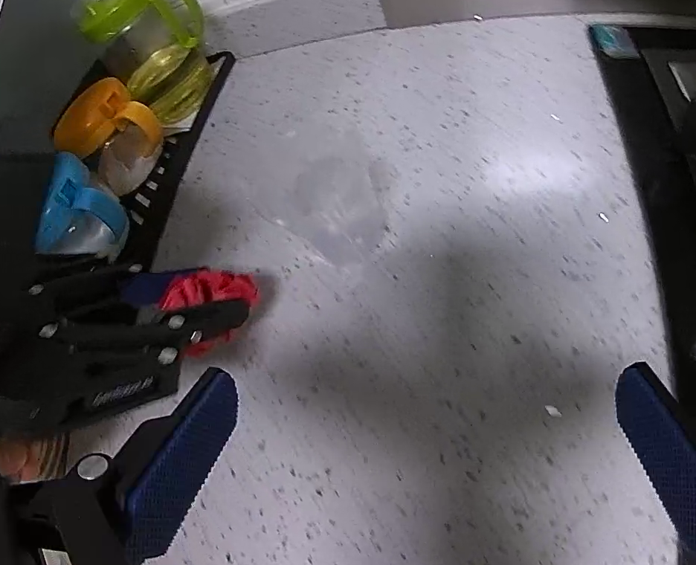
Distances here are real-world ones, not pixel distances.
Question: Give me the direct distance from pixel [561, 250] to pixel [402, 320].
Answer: Approximately 100 mm.

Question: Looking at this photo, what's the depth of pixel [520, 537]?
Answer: Close to 188 mm.

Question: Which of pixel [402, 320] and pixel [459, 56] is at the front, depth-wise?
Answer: That's pixel [402, 320].

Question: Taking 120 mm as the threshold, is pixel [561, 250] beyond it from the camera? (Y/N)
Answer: Y.

